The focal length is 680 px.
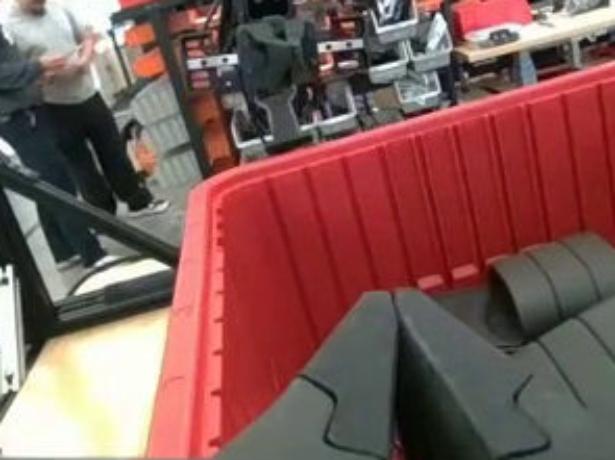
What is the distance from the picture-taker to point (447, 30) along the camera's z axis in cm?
227.7

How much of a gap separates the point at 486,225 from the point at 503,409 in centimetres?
54.4

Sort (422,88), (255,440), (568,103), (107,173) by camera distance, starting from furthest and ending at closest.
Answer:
(107,173), (422,88), (568,103), (255,440)

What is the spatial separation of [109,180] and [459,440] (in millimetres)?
3402

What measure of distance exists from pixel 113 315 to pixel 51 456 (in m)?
0.222

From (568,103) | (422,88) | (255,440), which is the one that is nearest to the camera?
(255,440)

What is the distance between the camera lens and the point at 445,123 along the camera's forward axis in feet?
1.831

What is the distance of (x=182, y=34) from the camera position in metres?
2.546

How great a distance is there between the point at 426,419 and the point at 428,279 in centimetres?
52.8

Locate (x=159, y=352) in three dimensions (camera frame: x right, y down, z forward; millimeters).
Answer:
(-160, 133, 740)

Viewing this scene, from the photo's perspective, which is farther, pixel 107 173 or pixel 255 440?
pixel 107 173

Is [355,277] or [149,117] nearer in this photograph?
[355,277]

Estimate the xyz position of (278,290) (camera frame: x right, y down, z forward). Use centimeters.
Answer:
(-2.4, 5.0, 56.8)

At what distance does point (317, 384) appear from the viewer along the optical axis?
72 mm

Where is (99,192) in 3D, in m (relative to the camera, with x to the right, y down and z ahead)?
(-1.005, -0.184, 3.268)

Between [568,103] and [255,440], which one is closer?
[255,440]

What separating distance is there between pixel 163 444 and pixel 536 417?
19.9 cm

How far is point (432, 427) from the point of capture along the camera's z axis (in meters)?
0.080

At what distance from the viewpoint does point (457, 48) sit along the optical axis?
7.598 feet

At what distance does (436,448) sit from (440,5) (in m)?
2.388

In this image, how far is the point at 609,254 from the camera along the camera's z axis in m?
0.459

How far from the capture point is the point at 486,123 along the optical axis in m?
0.558

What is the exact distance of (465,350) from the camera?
0.081 meters
